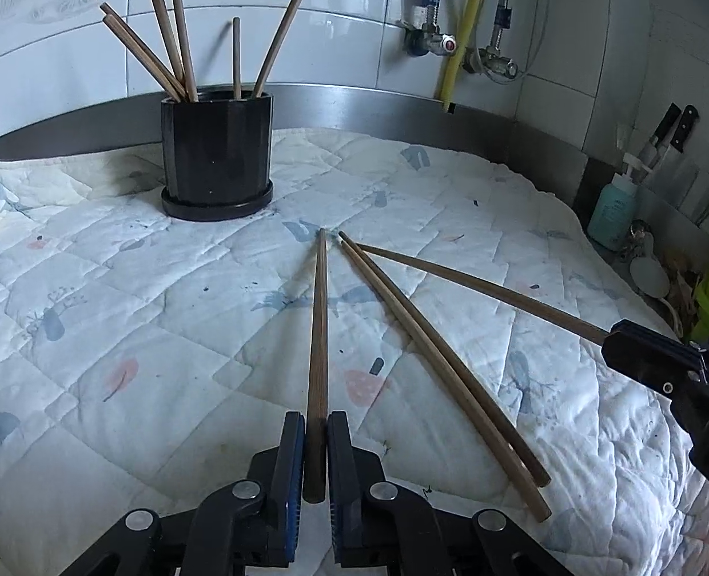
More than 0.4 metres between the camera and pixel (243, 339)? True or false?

false

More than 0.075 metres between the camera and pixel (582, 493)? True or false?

true

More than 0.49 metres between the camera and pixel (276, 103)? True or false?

false

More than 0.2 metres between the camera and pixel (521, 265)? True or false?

true

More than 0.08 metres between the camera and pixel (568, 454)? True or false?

true

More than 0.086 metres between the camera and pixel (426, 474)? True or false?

true

